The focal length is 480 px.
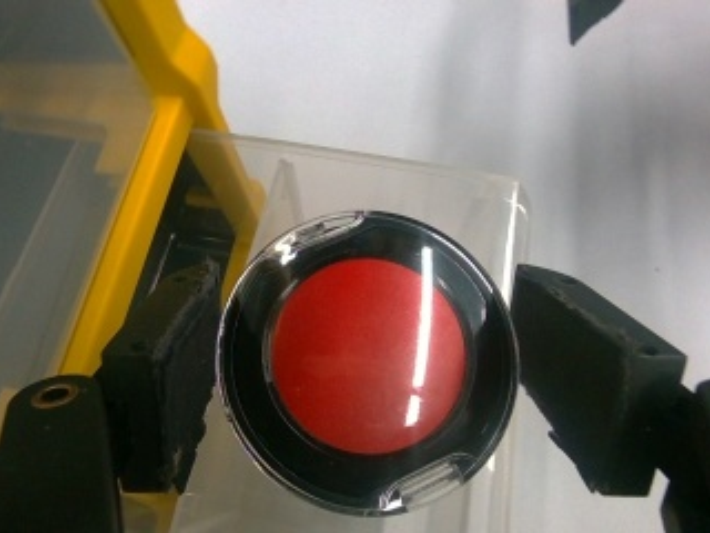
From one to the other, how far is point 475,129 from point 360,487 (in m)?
0.241

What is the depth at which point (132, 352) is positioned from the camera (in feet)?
0.214

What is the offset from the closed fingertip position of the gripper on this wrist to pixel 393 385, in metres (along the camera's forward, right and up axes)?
(-0.031, 0.004, -0.013)

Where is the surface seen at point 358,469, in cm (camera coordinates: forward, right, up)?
(7.9, 0.0, -3.3)

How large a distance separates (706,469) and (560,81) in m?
0.278

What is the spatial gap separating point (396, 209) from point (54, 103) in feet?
0.359

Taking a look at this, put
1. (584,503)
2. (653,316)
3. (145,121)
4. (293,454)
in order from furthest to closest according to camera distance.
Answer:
(653,316) → (584,503) → (145,121) → (293,454)

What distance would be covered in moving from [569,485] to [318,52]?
273 mm

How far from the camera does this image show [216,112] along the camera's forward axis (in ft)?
0.505

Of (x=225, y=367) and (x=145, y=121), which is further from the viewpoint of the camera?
(x=145, y=121)

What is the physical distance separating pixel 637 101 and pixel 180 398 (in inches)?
11.96

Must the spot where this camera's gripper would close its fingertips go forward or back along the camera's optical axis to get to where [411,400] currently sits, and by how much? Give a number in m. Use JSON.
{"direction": "back", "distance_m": 0.032}

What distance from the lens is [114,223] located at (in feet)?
0.418

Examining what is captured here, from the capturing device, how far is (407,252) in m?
0.091

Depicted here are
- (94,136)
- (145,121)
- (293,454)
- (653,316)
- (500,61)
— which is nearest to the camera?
(293,454)

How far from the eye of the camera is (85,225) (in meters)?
0.115

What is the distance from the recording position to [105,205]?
0.122 m

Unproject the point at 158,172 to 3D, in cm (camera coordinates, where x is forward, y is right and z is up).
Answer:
(13.8, -5.8, 2.8)

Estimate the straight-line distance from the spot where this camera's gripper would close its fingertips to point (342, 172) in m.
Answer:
0.061

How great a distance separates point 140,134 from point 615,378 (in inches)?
5.08

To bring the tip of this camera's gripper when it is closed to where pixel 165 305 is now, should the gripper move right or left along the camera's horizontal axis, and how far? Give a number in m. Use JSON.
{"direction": "left", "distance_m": 0.034}

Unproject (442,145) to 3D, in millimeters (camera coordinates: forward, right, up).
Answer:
(276, 49, 69)

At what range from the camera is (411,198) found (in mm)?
166

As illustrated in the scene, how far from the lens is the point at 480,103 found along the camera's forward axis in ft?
0.940

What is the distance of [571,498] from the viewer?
207 millimetres

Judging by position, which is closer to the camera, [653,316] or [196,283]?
[196,283]

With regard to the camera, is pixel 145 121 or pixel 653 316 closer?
pixel 145 121
